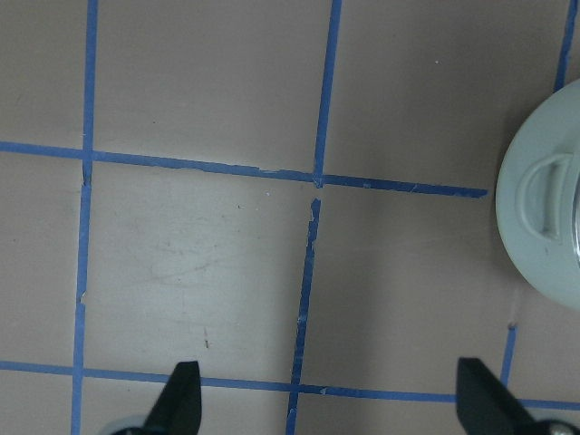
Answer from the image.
pixel [475, 56] depth (from camera): 17.0 inches.
pixel [95, 149] depth (from camera): 16.9 inches.
pixel [190, 337] depth (from camera): 18.2 inches.
